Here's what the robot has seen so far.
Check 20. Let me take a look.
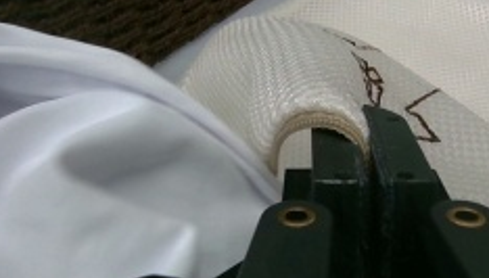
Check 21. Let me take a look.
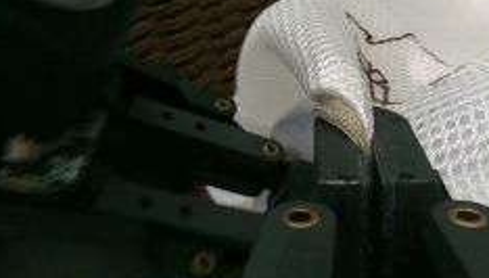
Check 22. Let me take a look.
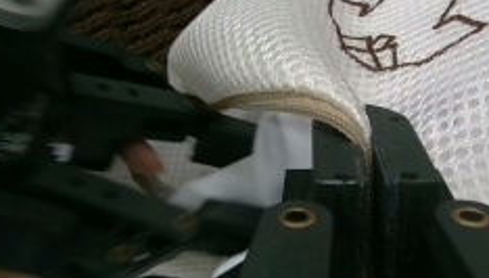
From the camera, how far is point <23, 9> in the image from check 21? About 7.3cm from the camera.
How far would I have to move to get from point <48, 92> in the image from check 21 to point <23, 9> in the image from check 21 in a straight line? Just about 1.4cm.
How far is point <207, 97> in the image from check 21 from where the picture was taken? About 14.5cm.
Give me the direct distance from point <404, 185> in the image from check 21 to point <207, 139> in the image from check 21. approx 5.3cm
